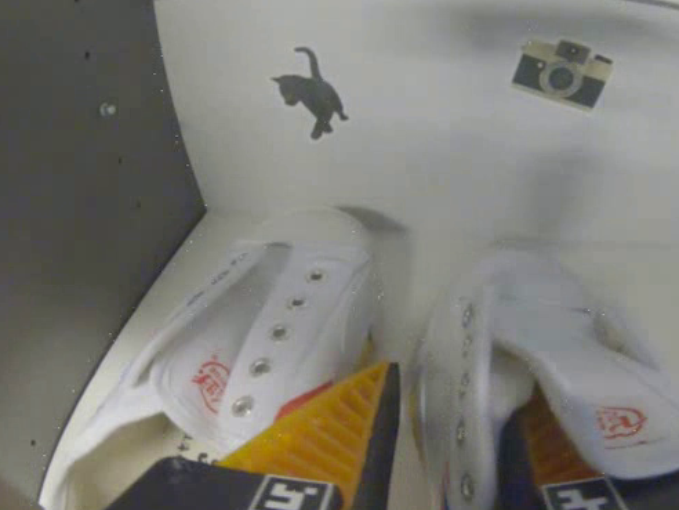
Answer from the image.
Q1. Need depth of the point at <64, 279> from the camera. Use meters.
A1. Around 0.184 meters.

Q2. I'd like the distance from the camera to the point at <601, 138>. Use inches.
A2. The depth is 7.3 inches.

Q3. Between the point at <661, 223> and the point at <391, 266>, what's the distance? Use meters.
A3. I get 0.162 meters.

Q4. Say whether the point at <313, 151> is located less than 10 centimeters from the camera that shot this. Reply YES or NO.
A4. NO

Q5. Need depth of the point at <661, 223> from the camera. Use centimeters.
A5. 21.2 centimeters from the camera.

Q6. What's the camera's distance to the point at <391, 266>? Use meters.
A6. About 0.253 meters from the camera.

